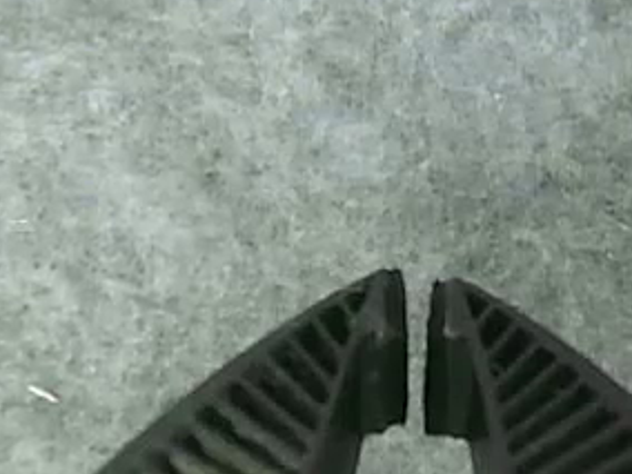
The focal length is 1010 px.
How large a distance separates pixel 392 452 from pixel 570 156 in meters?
0.05

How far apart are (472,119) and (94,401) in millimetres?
73

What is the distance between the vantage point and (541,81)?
0.519 feet

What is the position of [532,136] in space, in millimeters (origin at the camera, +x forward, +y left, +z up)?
(159, -35, 16)

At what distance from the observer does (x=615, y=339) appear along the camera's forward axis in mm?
159

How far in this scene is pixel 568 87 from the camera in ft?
0.52

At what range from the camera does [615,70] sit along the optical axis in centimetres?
15.7

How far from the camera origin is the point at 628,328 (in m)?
0.16

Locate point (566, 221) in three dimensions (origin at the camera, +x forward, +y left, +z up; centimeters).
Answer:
(15.8, -4.0, 0.2)

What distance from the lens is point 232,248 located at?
0.16 m

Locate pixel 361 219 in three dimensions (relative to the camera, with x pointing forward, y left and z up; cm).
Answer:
(16.1, -0.7, 0.3)

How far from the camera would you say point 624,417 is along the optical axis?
0.325 ft

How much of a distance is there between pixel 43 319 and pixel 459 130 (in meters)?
0.07

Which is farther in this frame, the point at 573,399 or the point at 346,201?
the point at 346,201

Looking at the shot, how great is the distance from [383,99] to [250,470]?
0.08 metres

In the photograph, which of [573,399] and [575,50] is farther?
[575,50]

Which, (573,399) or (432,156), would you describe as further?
(432,156)

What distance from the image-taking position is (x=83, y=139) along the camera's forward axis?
6.43 inches

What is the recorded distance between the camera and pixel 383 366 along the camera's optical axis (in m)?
0.12
